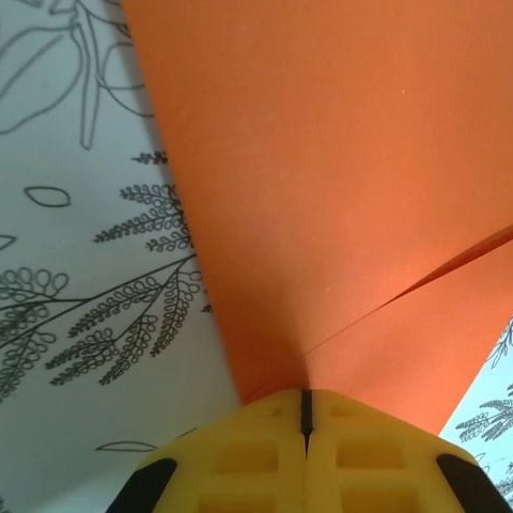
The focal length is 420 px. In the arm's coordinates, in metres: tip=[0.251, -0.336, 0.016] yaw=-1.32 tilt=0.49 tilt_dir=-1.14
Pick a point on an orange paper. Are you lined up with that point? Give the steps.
Orange paper: at (370, 154)
Spot straight below the gripper: (302, 404)
Error right in the image ≈ 0.014 m
Error up in the image ≈ 0.055 m
Image right, in the arm's axes = (cos(yaw), sin(yaw)) = (cos(-1.32), sin(-1.32)) = (0.248, -0.969)
Image up, in the arm's axes = (-sin(yaw), cos(yaw)) = (0.969, 0.248)
Move = error right × image right + error up × image up = 0.014 × (0.248, -0.969) + 0.055 × (0.969, 0.248) = (0.057, 0.000) m
Target = tip + move = (0.251, -0.336) + (0.057, 0.000) = (0.308, -0.336) m
Distance to move = √(0.057² + 0.000²) = 0.057 m
Lined up (within 0.02 m)? 0.057 ≥ 0.02, so no
